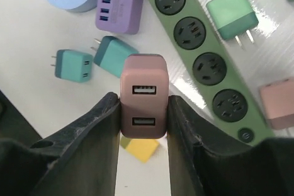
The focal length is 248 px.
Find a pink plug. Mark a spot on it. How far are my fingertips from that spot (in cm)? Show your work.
Where the fingertips would meet: at (144, 97), depth ≈ 14.9 cm
Pink plug: at (144, 82), depth ≈ 12.9 cm
Ahead = object depth - fingertip depth = 12.9 - 14.9 = -2.0 cm
Right of the fingertips ≈ 0.1 cm
Down from the fingertips ≈ -1.0 cm
Distance = sqrt(ahead^2 + right^2 + down^2) = sqrt((-2.0)^2 + 0.1^2 + (-1.0)^2) = 2.2 cm
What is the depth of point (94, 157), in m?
0.072
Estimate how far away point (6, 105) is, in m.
0.437
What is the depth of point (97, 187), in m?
0.076
